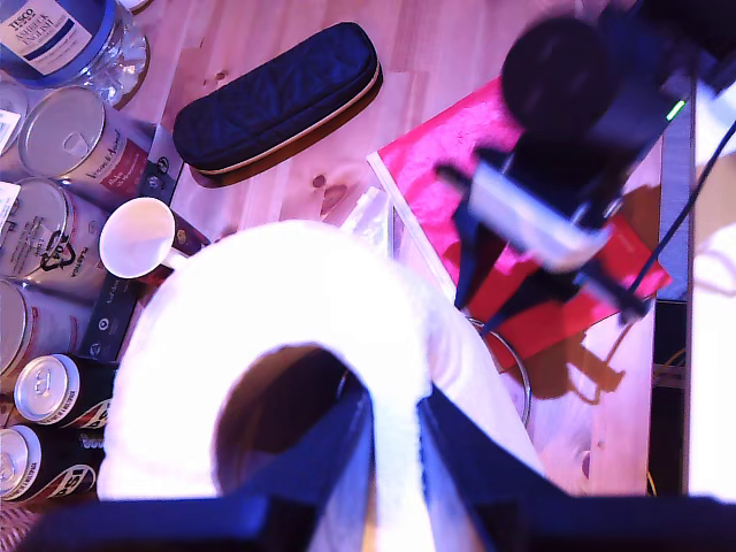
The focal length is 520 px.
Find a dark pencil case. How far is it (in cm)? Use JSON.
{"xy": [275, 105], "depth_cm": 54.0}
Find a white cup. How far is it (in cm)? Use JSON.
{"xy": [139, 236], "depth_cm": 50.7}
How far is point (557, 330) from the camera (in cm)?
45.1
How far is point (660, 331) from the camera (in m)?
0.431
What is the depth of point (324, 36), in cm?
54.6
